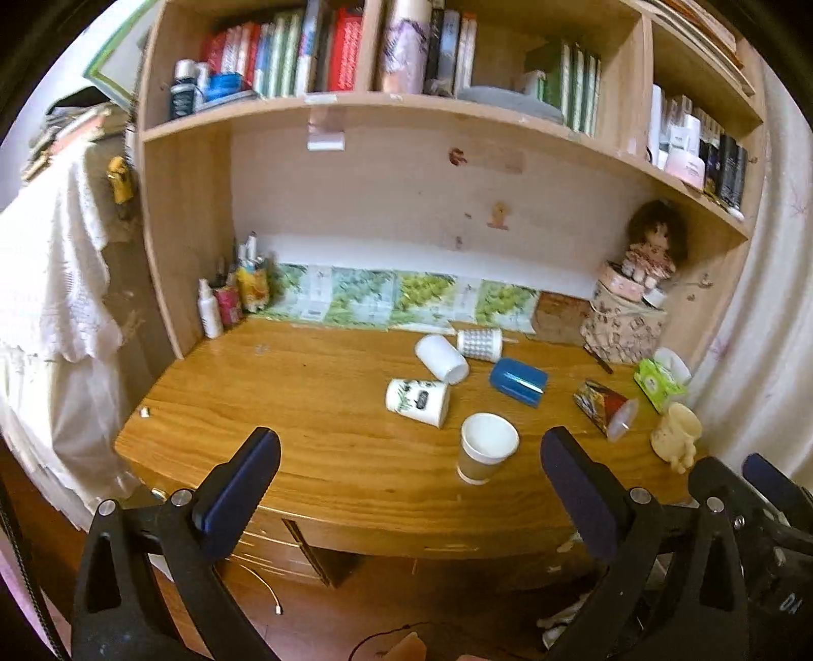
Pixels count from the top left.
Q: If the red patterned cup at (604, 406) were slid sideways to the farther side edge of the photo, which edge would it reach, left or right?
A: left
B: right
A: A
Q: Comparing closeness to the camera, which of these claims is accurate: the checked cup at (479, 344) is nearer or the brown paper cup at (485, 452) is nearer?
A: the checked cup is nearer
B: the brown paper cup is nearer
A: B
